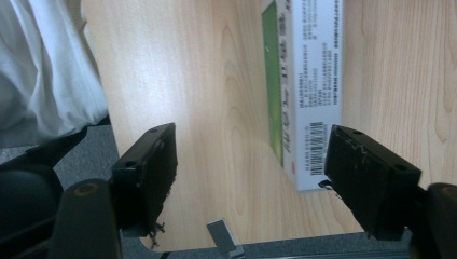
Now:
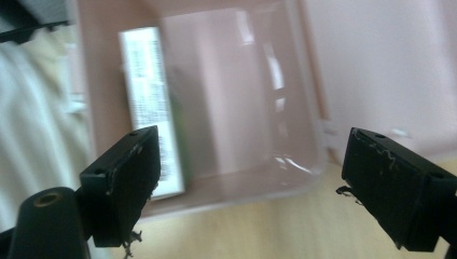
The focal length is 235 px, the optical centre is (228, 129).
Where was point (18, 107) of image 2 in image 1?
out of view
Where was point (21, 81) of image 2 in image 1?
out of view
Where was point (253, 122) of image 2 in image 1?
out of view
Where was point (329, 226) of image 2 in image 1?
[372, 50]
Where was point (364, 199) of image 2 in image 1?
on the gripper
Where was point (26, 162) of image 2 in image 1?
out of view
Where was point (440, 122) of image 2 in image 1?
out of view
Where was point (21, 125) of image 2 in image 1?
out of view
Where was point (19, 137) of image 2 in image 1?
out of view
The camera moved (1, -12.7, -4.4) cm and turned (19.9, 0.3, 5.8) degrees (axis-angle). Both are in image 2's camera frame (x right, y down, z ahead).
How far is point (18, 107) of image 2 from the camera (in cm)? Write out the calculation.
In image 1: out of view, so can't triangulate
Estimated depth ≈ 27.5 cm
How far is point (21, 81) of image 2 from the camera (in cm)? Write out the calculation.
In image 1: out of view, so can't triangulate
Estimated depth ≈ 27.9 cm
